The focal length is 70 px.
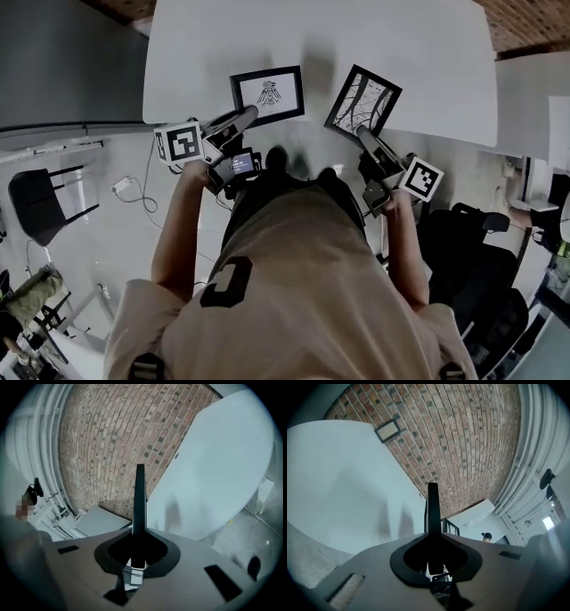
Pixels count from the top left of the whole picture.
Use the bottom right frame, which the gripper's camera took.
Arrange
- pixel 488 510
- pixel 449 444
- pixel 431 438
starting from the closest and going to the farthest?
pixel 431 438 < pixel 449 444 < pixel 488 510

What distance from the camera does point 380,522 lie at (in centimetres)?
19.2

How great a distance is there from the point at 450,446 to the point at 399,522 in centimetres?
68.1

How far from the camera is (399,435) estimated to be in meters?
0.403

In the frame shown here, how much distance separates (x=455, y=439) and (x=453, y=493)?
707 millimetres

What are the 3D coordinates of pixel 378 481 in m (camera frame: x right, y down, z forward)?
(-0.201, -0.066, 0.254)

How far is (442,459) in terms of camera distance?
2.009 ft

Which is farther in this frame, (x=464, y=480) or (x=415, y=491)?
(x=464, y=480)

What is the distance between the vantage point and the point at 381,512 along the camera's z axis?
0.211 metres

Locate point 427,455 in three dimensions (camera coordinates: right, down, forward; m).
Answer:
(-0.015, -0.359, 0.560)

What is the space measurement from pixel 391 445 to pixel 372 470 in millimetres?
346

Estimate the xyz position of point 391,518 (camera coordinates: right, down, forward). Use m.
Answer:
(-0.138, 0.075, 0.240)

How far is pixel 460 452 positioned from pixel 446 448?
162mm

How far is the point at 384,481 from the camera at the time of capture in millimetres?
289

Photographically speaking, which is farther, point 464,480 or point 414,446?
point 464,480

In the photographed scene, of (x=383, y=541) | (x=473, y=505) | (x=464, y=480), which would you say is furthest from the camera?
(x=473, y=505)

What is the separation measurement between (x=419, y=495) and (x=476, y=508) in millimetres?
1316

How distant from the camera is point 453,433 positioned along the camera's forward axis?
1.484ft

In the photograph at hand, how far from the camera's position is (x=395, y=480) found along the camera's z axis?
0.400 m

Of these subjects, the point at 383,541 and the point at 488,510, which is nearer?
the point at 383,541

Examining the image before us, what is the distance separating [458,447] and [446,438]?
0.490 feet

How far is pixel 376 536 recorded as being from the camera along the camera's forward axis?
155 mm

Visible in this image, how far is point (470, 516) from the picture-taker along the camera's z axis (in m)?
1.325
